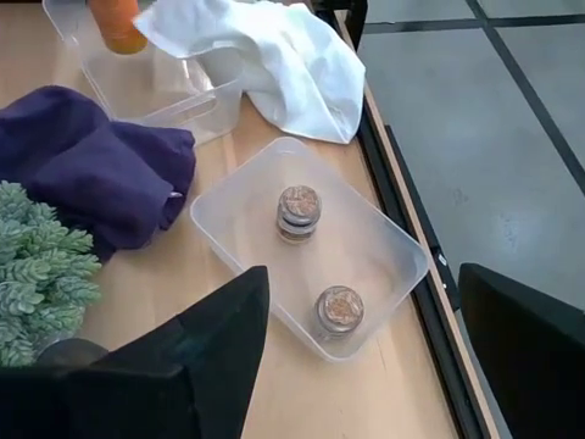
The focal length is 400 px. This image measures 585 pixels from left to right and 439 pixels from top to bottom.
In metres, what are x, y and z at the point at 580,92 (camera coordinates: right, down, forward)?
(1.349, -0.597, 1.734)

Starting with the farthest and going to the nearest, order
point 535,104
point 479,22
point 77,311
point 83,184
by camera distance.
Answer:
1. point 479,22
2. point 535,104
3. point 83,184
4. point 77,311

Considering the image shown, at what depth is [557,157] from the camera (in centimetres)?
154.7

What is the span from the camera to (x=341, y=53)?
45.6 centimetres

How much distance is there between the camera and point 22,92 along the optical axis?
470 mm

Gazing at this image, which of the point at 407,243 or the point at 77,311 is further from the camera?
the point at 407,243

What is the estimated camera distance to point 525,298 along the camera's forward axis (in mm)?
78

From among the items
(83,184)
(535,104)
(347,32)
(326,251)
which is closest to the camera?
(83,184)

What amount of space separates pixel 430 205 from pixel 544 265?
17.61 inches

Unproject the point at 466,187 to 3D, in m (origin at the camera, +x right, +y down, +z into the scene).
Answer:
(0.662, -0.123, 1.453)

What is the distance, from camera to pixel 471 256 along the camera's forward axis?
132.7 cm

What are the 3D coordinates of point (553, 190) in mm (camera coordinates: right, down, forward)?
(1029, -113, 1469)

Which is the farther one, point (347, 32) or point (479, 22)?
point (479, 22)

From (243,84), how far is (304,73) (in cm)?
7.0

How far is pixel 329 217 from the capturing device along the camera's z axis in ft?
1.358

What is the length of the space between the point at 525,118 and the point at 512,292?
1883 mm

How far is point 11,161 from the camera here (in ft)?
1.165

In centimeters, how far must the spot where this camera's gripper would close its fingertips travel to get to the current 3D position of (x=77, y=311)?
25.4

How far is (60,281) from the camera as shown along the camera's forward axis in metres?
0.290

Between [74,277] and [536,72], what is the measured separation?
2.108m

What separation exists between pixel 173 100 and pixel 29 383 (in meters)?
0.485

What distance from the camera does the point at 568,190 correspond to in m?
1.474

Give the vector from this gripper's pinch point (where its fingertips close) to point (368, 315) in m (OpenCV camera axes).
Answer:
(0.055, 0.073, 0.266)

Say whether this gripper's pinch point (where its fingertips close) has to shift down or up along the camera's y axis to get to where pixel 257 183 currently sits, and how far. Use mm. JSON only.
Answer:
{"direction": "up", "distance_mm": 56}

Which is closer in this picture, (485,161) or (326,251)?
(326,251)

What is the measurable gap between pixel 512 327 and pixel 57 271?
29.5cm

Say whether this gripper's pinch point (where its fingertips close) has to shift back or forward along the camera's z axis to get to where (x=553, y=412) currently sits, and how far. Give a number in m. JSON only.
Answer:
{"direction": "back", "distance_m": 0.042}
